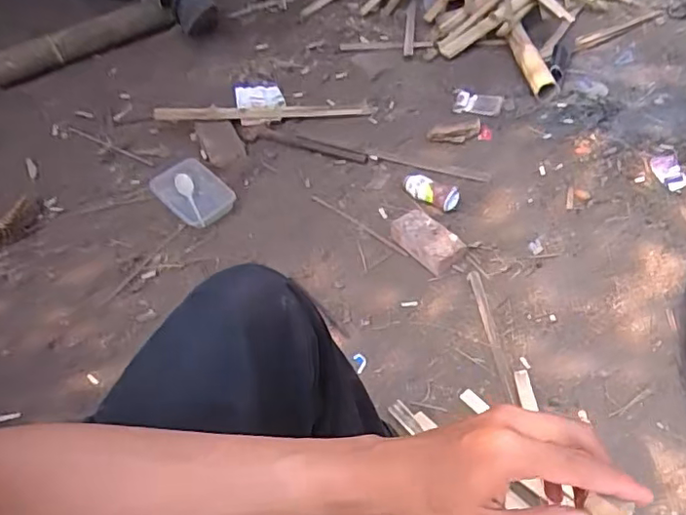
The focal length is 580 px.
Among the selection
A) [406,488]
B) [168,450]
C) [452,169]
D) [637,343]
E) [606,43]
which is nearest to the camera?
[406,488]

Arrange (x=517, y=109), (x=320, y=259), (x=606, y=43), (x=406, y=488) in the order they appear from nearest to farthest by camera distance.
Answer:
(x=406, y=488) < (x=320, y=259) < (x=517, y=109) < (x=606, y=43)

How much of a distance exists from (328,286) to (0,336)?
2.087 feet

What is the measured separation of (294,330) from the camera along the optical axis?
18.16 inches

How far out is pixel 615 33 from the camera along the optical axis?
6.117 ft

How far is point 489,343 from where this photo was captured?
1.04 meters

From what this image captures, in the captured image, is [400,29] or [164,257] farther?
[400,29]

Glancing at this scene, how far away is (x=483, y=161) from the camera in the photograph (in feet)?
4.68

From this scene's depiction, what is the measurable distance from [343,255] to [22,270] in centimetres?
67.6

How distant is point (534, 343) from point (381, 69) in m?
1.03

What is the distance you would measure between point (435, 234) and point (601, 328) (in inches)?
15.17

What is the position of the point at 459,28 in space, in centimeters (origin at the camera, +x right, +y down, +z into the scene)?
(38.7, -72.7, 187.1)

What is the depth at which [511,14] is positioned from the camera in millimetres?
1847

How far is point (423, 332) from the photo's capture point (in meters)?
1.08

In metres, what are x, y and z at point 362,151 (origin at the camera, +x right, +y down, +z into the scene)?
(0.064, -0.262, 1.488)

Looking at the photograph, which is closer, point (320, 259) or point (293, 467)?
point (293, 467)

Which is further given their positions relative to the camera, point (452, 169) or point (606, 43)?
point (606, 43)

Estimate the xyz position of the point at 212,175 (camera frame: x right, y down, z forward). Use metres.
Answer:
(-0.283, -0.186, 1.427)

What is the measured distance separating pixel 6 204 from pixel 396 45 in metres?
1.14

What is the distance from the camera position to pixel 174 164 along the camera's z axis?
1477mm

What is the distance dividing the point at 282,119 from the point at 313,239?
44.4cm

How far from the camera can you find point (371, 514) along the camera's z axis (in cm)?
34.1

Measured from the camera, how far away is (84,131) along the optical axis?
1.72 m
